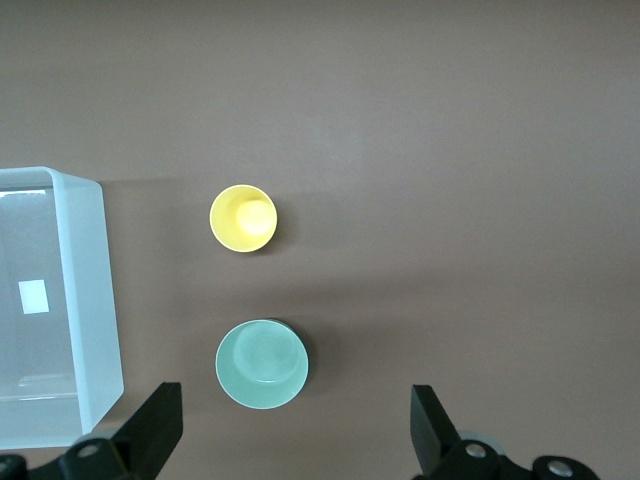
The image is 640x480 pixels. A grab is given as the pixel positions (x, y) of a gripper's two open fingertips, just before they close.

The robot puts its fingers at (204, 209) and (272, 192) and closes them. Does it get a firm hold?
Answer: Yes

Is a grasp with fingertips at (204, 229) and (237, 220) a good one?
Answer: Yes

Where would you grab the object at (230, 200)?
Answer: [[236, 181], [249, 253]]

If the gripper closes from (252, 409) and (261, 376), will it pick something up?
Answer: Yes

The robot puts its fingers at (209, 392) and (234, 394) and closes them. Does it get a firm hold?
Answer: No

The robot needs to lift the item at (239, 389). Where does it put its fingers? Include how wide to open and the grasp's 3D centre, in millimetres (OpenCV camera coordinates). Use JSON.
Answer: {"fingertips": [[269, 414], [270, 372]], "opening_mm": 60, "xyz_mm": [-73, 205, 532]}

